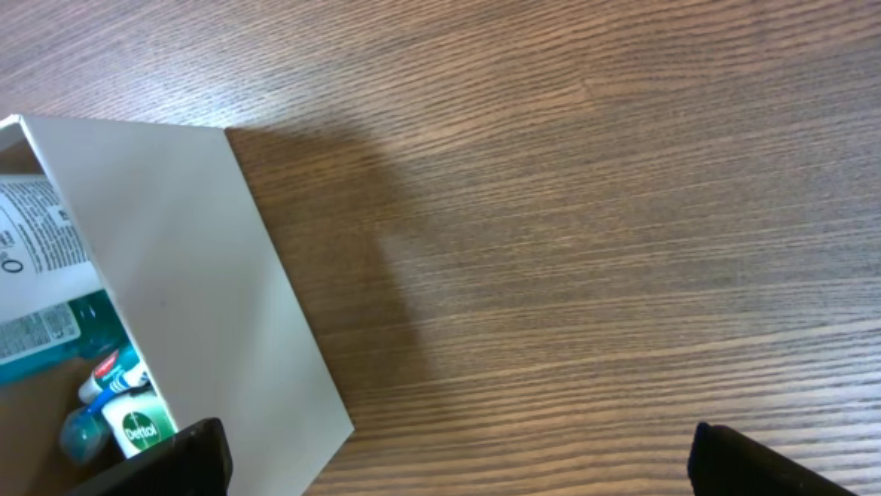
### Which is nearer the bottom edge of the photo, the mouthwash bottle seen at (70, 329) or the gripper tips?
the gripper tips

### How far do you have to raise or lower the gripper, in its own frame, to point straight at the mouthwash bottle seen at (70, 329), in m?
0.064 down

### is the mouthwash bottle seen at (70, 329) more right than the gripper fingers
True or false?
false

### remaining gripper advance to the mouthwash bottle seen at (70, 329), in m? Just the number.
0.142

